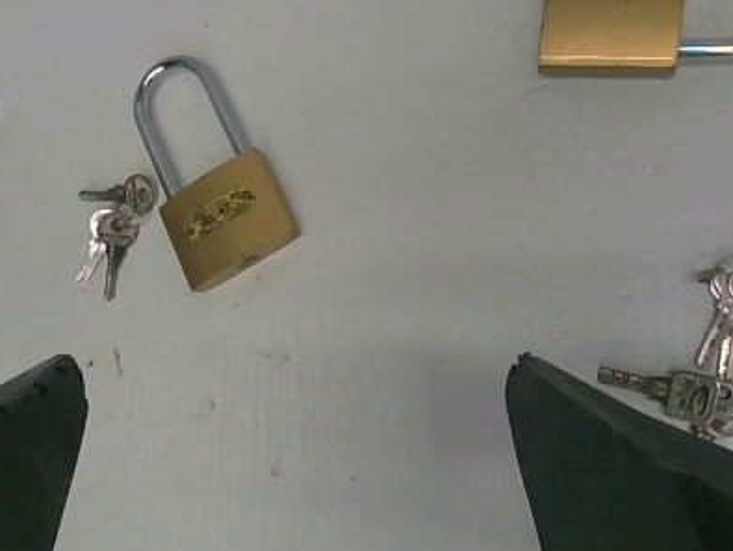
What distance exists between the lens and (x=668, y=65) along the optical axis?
27.8cm

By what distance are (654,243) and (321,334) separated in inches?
5.42

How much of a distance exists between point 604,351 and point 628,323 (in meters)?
0.01

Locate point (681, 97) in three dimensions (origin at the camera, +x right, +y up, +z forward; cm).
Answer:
(11.9, 6.8, 28.5)

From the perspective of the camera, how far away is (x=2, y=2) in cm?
39.9

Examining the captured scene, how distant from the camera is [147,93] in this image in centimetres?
35.7

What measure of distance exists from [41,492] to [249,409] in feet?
0.67

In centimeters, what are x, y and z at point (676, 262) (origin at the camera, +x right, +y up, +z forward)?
(11.5, 0.5, 27.9)

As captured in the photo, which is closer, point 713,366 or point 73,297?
point 713,366

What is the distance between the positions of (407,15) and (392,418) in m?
0.18

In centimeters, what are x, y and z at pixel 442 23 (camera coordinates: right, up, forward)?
(3.2, 10.9, 31.8)

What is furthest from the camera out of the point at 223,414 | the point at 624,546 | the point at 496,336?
the point at 223,414

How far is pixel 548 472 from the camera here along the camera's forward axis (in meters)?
0.13

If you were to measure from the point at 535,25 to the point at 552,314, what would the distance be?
0.12 m

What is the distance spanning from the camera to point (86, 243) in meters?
0.36

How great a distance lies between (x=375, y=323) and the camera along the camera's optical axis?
12.20 inches

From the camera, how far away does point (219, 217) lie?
322mm

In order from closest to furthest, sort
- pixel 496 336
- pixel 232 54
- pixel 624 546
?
pixel 624 546
pixel 496 336
pixel 232 54

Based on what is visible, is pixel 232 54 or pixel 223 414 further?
pixel 232 54

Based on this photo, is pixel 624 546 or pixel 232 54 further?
pixel 232 54

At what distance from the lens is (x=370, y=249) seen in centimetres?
31.5

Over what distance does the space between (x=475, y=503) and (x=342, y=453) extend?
58 mm

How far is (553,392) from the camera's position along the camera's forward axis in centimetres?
12.7
